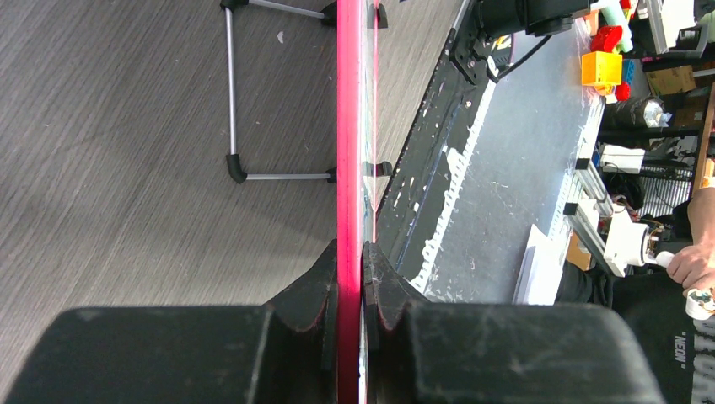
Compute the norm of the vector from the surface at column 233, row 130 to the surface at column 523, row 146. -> 53.2 centimetres
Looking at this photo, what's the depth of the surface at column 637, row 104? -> 280.5 centimetres
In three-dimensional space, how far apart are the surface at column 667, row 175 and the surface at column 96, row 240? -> 417.2 centimetres
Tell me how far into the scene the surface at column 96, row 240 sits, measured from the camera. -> 25.4 centimetres
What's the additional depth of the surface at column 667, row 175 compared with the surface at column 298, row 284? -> 310.5 centimetres
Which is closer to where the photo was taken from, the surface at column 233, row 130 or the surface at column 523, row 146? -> the surface at column 233, row 130
